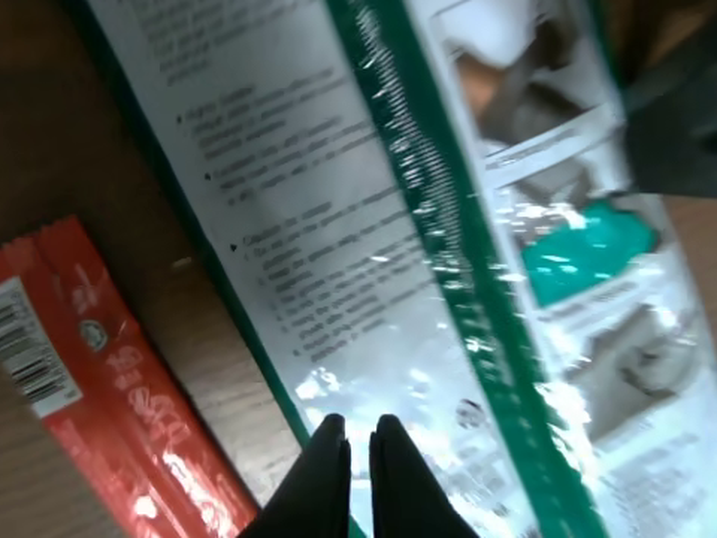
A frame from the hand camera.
Relative to the point at 88,177, how far back does the point at 599,328 sit?

Something like 2.6 centimetres.

Relative to the point at 280,496, how far back does the point at 577,392 sit?

Something like 8.1 centimetres.

Depth to the point at 266,87, please.

The depth is 11.9 centimetres.

Estimate how far from the lens the point at 384,103 is.

It's roughly 12.4 centimetres from the lens.

how far is it the point at 577,392 to the point at 266,87

Somewhere around 12.3 centimetres.

